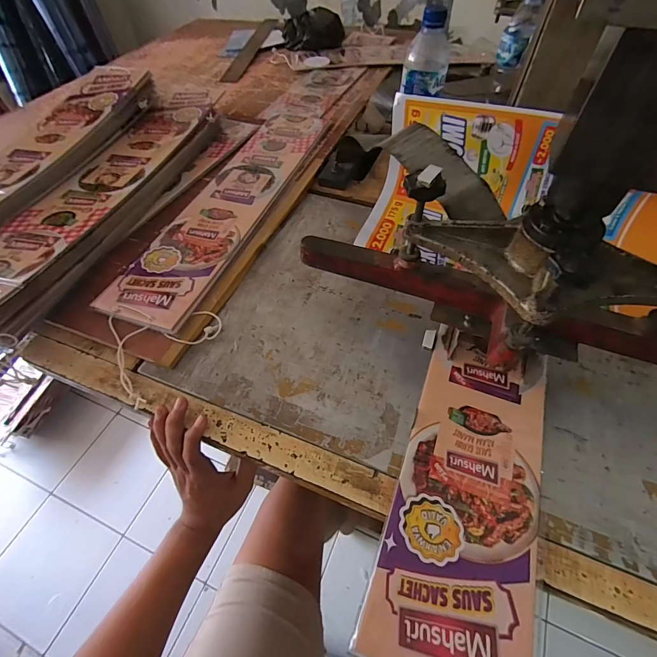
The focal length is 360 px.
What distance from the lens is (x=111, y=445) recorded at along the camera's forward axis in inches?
49.17

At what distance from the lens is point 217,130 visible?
71.5cm

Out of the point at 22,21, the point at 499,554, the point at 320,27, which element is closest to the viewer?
the point at 499,554

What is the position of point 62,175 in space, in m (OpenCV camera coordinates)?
(-0.421, -0.242, 0.562)

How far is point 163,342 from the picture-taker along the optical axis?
427 millimetres

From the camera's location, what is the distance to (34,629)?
3.263 feet

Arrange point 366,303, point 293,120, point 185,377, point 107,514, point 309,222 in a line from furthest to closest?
point 107,514
point 293,120
point 309,222
point 366,303
point 185,377

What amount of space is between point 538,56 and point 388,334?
1.253ft

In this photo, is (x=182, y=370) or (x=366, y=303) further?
(x=366, y=303)

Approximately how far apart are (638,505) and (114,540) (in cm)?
133.2

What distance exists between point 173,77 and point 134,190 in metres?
0.637

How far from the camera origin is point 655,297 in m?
0.303

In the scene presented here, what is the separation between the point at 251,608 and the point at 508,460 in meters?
0.398

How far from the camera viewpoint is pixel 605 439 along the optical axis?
36.7 cm

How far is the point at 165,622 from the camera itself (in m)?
0.388

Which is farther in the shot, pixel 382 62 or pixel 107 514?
pixel 107 514

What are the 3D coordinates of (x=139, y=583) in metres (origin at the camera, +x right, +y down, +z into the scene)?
(-0.210, 0.282, 0.394)

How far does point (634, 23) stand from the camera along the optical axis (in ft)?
0.583

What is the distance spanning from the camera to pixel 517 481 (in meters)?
0.341

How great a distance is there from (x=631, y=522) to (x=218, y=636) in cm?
49.7

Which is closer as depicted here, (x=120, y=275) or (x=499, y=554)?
(x=499, y=554)

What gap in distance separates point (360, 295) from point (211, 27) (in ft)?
4.497

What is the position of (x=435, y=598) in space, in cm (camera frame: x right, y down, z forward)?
(8.7, 21.9, 28.8)
